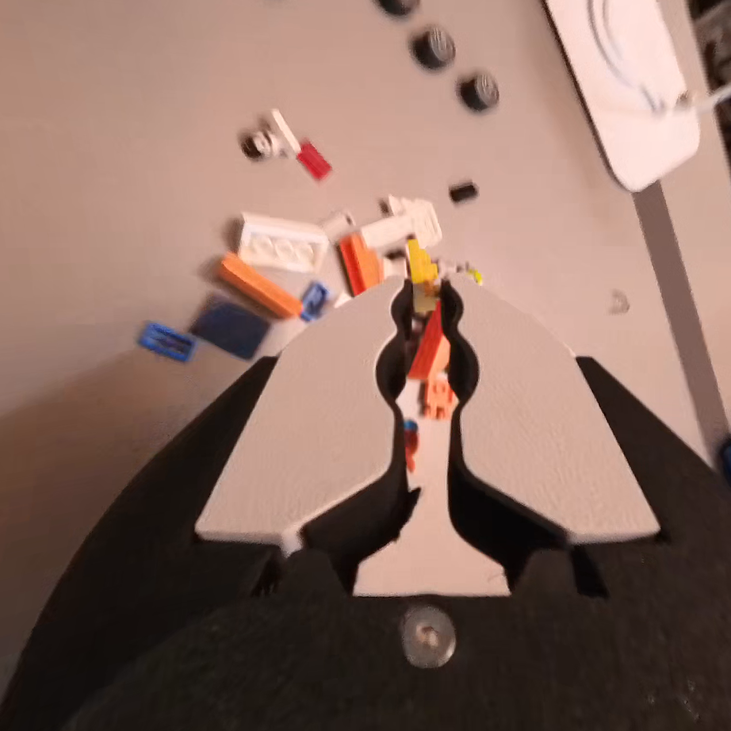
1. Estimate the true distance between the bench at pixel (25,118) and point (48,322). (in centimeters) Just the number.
6.5
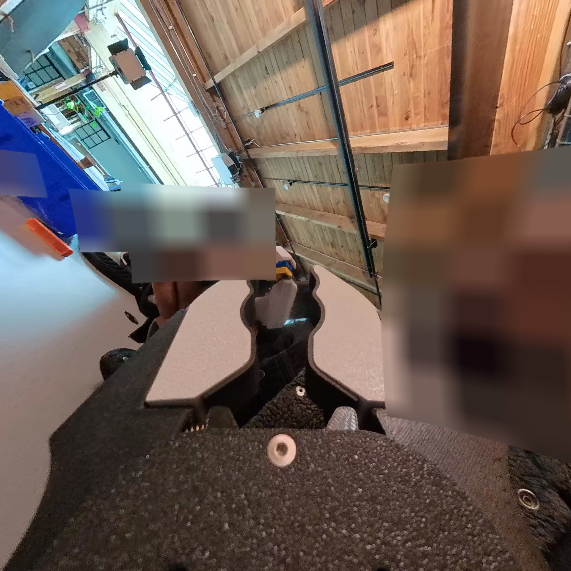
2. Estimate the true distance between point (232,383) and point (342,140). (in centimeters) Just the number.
318.2
